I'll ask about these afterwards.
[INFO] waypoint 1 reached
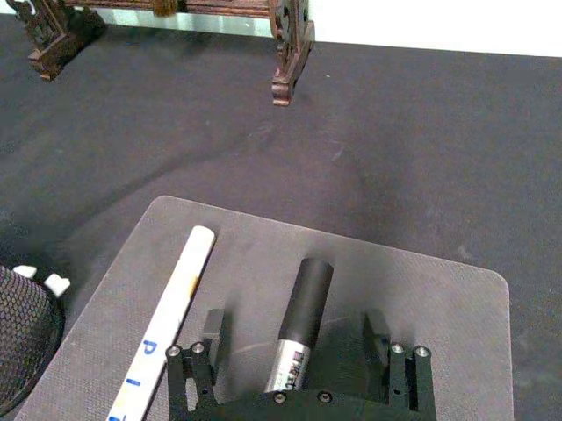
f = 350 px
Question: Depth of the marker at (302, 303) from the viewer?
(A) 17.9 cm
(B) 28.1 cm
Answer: (A) 17.9 cm

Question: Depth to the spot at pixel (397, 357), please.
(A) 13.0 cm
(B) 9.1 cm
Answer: (A) 13.0 cm

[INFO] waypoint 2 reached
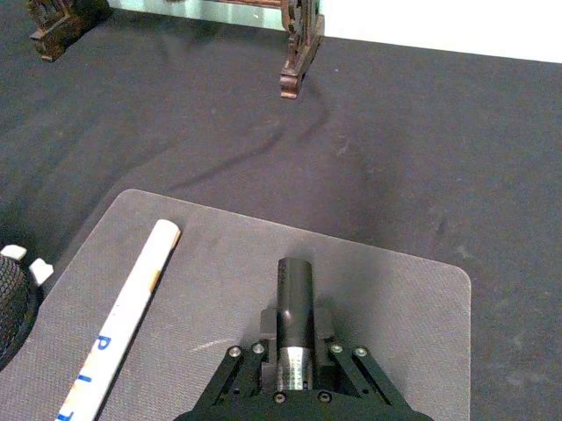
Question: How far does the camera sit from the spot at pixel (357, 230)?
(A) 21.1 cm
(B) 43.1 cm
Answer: (A) 21.1 cm

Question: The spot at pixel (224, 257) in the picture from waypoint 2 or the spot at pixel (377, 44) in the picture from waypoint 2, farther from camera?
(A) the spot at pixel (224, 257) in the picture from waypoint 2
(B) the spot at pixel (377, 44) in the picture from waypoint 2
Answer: (B) the spot at pixel (377, 44) in the picture from waypoint 2

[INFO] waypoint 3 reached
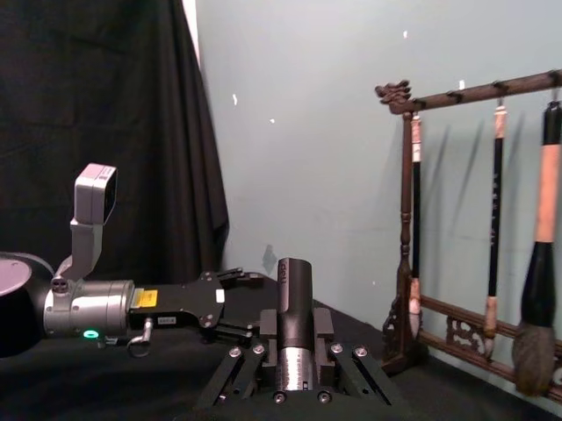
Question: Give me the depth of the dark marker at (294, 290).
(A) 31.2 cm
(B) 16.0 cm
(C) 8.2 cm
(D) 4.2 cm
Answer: (B) 16.0 cm

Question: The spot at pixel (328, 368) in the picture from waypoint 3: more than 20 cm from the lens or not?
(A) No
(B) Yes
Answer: (A) No

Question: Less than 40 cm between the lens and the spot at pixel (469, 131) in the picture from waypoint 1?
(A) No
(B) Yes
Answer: (B) Yes

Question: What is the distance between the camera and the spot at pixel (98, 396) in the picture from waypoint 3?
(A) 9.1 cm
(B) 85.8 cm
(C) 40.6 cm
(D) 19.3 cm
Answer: (C) 40.6 cm

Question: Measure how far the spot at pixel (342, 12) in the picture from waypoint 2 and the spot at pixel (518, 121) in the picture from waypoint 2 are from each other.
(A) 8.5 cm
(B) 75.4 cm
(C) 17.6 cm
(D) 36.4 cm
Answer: (C) 17.6 cm

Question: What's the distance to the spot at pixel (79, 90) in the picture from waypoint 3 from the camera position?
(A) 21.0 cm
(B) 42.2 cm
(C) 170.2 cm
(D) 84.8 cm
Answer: (D) 84.8 cm

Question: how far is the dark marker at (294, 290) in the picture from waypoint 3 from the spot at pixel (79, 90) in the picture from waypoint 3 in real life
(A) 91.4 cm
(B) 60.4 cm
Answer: (A) 91.4 cm

